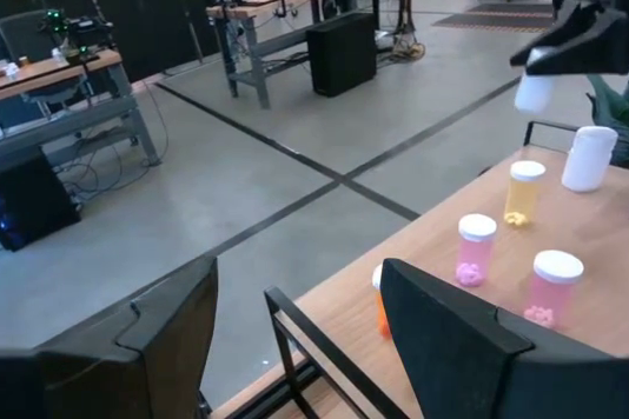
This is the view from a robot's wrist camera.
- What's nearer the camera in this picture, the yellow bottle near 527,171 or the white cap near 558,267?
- The white cap.
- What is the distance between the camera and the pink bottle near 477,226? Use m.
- 0.298m.
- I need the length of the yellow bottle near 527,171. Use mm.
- 64mm.
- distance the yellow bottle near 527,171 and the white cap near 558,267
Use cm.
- 12.6cm.
